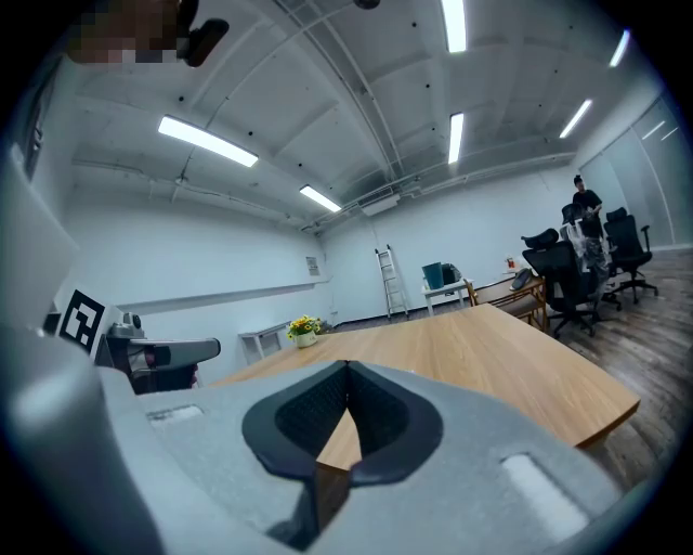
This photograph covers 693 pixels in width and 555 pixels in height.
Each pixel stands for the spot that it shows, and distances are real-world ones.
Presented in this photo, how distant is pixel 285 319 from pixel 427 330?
3190mm

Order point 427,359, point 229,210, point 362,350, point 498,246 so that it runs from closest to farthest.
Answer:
point 427,359 → point 362,350 → point 229,210 → point 498,246

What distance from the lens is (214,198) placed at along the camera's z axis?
215.8cm

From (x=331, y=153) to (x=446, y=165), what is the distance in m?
2.732

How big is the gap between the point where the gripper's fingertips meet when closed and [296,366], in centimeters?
63.5

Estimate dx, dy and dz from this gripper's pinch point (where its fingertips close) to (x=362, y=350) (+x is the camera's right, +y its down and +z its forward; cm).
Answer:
(6.0, 24.4, 53.1)

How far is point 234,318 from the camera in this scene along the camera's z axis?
7.721ft

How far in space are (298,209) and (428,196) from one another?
10.914 feet

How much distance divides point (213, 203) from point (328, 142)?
226.0cm

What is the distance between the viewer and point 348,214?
4636mm

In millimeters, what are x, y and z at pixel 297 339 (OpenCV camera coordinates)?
(-307, 361, 903)

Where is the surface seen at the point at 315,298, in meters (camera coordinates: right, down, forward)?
(-0.894, 0.535, 4.263)

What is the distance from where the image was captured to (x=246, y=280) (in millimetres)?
2649

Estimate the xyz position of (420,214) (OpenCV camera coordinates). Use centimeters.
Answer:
(183.3, -165.6, 382.9)

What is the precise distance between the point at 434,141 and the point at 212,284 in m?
5.082

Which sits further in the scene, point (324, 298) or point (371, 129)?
point (324, 298)

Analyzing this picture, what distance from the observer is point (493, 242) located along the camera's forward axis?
10.020 feet

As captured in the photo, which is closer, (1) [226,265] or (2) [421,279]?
(1) [226,265]

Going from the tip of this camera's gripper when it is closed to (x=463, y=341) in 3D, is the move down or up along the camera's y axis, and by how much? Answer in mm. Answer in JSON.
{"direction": "down", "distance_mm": 146}

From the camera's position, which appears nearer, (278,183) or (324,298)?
(278,183)

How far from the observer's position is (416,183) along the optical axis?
10.829 ft

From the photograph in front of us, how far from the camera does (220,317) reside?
84.72 inches

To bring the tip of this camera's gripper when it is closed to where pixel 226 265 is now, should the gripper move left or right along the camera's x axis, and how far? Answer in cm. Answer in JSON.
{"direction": "left", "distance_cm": 206.7}

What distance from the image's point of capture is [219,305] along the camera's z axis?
2180 millimetres

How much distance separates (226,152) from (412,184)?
360.0cm

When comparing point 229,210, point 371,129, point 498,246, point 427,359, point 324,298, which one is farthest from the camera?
point 324,298

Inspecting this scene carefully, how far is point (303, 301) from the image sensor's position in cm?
386.4
